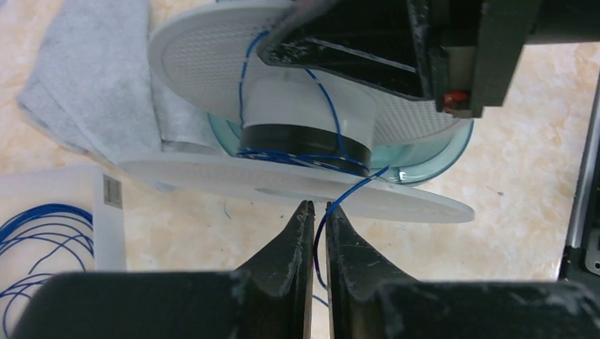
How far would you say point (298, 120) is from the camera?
0.18 metres

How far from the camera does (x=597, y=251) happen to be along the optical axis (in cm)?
38.2

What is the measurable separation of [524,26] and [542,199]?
1.345ft

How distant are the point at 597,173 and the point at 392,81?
1.353 feet

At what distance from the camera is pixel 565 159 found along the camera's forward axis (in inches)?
16.40

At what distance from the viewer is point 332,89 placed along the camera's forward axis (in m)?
0.18

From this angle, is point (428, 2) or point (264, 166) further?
point (264, 166)

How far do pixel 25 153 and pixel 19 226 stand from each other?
78 mm

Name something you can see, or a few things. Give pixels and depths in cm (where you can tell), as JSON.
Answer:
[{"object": "thin dark cable", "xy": [357, 185]}, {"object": "spool", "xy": [210, 54], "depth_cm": 18.4}]

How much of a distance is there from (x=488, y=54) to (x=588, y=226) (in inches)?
16.63

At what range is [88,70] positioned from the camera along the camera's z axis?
0.37 metres

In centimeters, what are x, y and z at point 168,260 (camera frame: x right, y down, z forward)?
(-13.2, 9.2, 37.5)

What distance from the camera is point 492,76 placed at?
0.10m

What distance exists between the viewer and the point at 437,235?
15.36 inches

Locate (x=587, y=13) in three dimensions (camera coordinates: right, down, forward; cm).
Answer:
(6.9, -3.7, 8.1)

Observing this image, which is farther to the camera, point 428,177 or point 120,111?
point 120,111

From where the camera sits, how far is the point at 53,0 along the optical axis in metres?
0.44

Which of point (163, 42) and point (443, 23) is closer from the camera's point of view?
point (443, 23)
